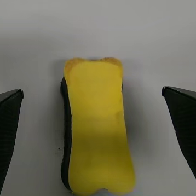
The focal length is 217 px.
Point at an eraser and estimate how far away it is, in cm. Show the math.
Location: (97, 127)
Opposite edges: (97, 59), (98, 190)
Size in pixels = sqrt((98 - 97)^2 + (190 - 59)^2) = 131 px
Actual size: about 6.7 cm
Depth = focal length * actual size / size in pixels = 217 * 6.7 / 131 = 11.1 cm
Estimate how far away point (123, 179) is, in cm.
10.1
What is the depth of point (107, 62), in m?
0.125
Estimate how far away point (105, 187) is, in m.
0.100
